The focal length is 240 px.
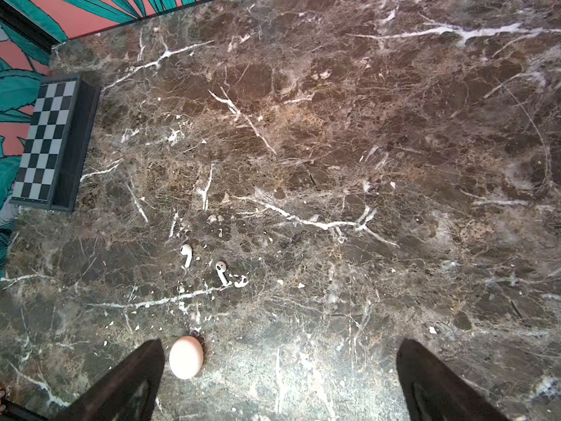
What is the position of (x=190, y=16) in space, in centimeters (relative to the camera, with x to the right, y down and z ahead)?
(-16.8, -33.7, 44.8)

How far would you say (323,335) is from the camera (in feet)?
0.93

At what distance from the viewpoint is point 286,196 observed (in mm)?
329

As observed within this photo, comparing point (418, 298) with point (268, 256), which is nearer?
point (418, 298)

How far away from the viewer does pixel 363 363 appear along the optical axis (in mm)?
266

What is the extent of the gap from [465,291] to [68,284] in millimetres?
612

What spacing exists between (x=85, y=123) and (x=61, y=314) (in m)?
0.34

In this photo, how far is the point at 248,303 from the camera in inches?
12.53

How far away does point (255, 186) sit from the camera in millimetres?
346

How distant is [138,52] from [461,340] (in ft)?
2.20

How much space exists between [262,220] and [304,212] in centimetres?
6.0

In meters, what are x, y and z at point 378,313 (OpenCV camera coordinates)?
(0.113, 0.112, 0.271)

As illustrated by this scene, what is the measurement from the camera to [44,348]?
0.41 meters

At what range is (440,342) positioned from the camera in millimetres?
249

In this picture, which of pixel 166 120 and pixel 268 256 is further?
pixel 166 120

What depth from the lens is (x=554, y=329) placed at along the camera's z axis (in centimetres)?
22.5

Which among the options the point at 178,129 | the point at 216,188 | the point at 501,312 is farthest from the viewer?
the point at 178,129

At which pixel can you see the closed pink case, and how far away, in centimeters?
(185,357), 31.0 centimeters
